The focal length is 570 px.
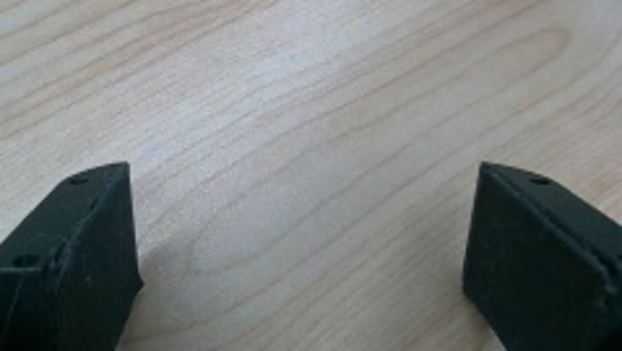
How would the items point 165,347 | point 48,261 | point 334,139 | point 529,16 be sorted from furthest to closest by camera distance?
point 529,16
point 334,139
point 165,347
point 48,261

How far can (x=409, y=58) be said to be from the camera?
0.135 meters

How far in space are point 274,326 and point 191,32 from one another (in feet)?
0.239

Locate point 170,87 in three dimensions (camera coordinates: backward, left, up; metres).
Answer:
(-0.126, 0.031, 0.019)

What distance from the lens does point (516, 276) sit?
0.281 ft

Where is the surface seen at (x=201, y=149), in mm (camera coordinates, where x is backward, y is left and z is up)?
(-118, 23, 5)

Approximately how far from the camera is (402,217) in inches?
4.48

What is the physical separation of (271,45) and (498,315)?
78mm

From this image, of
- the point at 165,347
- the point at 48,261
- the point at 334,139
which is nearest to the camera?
the point at 48,261

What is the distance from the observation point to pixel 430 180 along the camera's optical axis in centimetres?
11.9

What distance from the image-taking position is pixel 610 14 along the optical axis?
0.479 feet

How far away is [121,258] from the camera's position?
85 millimetres

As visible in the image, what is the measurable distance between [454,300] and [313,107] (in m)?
0.050

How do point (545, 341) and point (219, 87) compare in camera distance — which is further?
point (219, 87)

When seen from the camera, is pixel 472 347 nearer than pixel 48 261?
No

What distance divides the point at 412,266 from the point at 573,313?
0.038m

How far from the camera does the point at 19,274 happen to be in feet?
0.197

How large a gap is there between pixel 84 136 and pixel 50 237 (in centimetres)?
5.5

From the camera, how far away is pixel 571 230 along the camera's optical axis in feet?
0.250

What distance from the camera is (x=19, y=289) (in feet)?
0.198

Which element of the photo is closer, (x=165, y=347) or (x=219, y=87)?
(x=165, y=347)

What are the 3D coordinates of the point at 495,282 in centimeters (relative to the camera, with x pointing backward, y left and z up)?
(-9.1, -2.9, -1.7)
